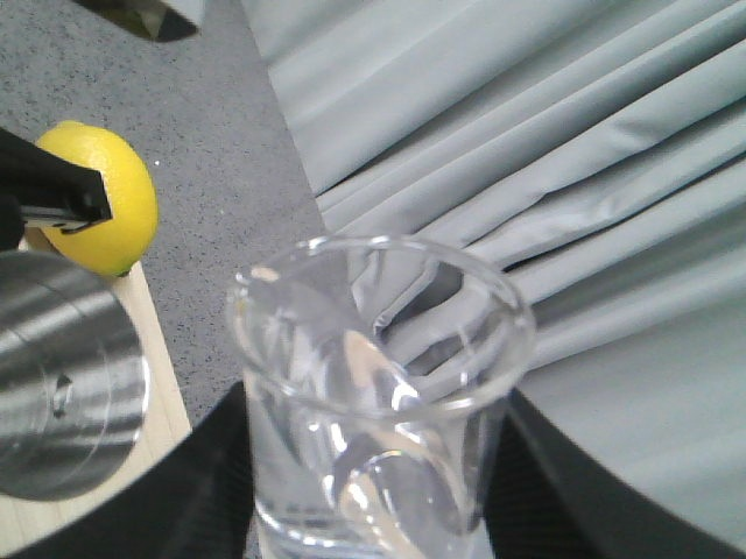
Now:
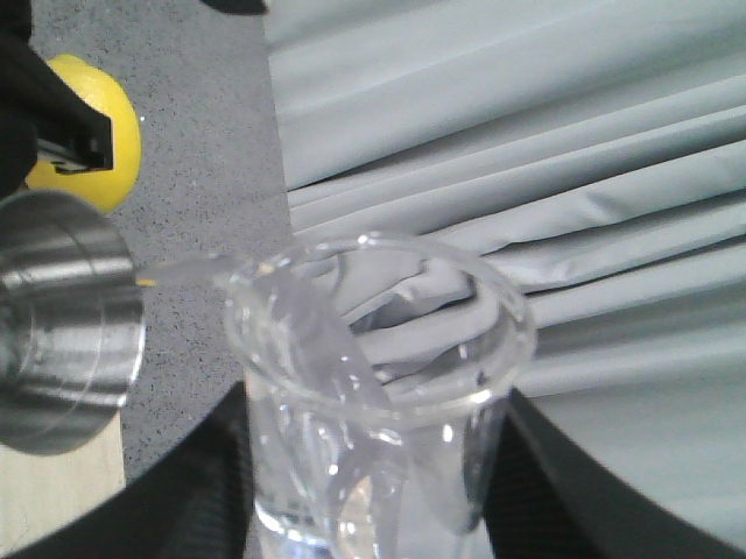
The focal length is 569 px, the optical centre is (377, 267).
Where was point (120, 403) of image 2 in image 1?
[135, 438]
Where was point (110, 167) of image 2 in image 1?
[109, 216]
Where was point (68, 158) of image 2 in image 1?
[67, 219]
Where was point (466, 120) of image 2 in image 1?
[474, 81]
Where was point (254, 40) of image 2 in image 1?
[250, 59]
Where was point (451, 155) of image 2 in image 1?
[466, 120]
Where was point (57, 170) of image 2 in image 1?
[63, 231]
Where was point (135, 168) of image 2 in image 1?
[154, 211]
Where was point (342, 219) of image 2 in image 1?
[373, 211]
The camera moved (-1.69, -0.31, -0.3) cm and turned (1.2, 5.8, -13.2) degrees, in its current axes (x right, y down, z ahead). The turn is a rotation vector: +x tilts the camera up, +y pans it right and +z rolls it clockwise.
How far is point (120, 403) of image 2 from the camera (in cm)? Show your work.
Same point in image 1: (135, 438)
Lens distortion: small
With the camera's turn undone = (135, 438) rotated by (-1.2, -5.8, 13.2) degrees = (26, 390)
Shift in x = 26 - 120 = -94 px
Pixels from centre = 26 - 377 = -351 px
Depth = (focal length * move right - pixels from centre * move ahead) / shift = (569 * (-1.69) - (-351) * (-0.3)) / (-94) = (-961.61 - 105.3) / (-94) = -1066.91 / (-94) = 11.4 cm
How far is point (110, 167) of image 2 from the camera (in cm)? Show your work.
Same point in image 1: (109, 216)
Lens distortion: small
With the camera's turn undone = (109, 216) rotated by (-1.2, -5.8, 13.2) degrees = (55, 156)
Shift in x = 55 - 110 = -55 px
Pixels from centre = 55 - 377 = -322 px
Depth = (focal length * move right - pixels from centre * move ahead) / shift = (569 * (-1.69) - (-322) * (-0.3)) / (-55) = (-961.61 - 96.6) / (-55) = -1058.21 / (-55) = 19.2 cm
